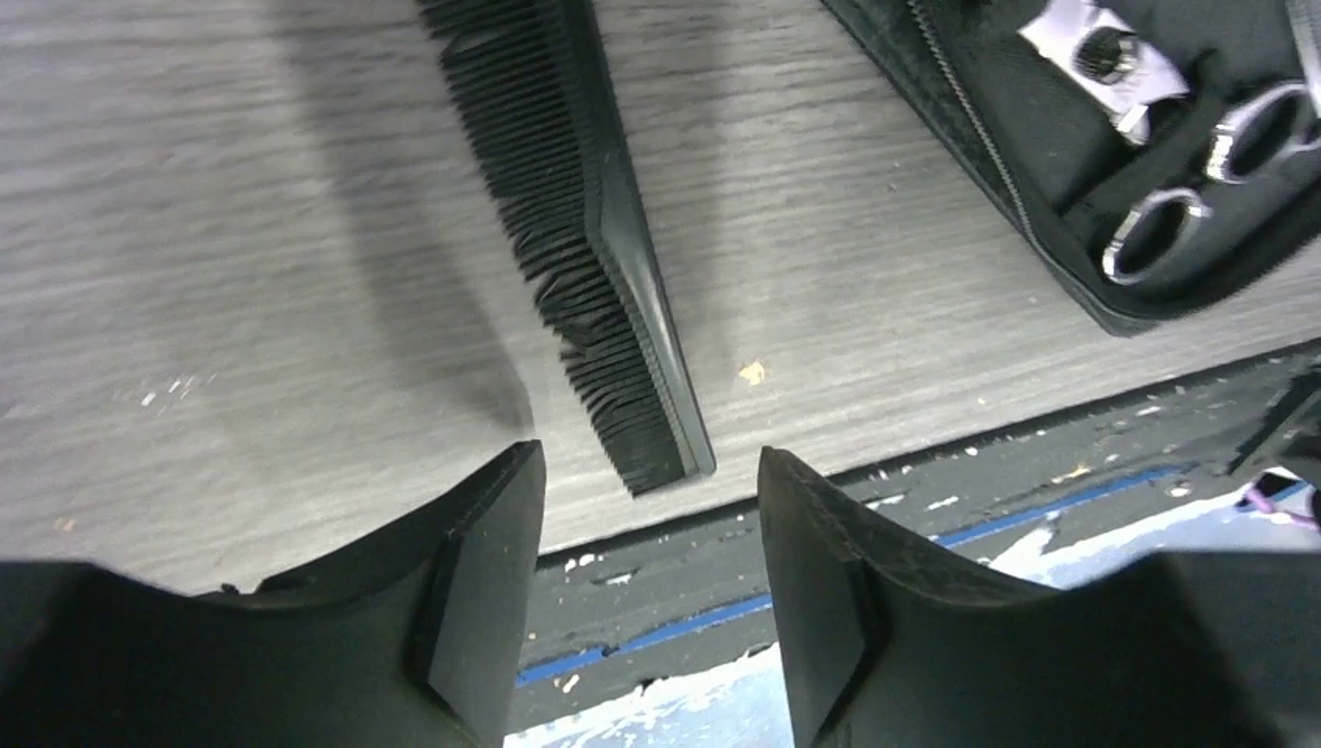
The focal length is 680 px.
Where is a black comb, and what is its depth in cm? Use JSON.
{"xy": [525, 69], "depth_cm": 10.0}
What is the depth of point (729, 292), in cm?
14.5
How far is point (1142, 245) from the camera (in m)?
0.170
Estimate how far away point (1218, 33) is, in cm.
13.3
